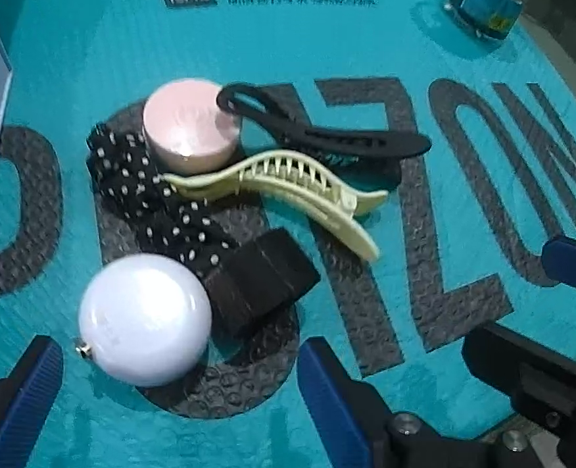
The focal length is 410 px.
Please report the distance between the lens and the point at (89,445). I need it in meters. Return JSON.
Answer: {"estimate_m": 0.142}
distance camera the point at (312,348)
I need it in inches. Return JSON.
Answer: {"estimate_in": 4.3}
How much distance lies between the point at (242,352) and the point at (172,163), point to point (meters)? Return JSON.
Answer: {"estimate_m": 0.096}
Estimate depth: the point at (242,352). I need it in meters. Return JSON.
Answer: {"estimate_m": 0.174}
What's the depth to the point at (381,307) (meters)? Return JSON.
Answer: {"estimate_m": 0.194}
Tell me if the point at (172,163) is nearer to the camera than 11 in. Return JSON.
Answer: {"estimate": true}
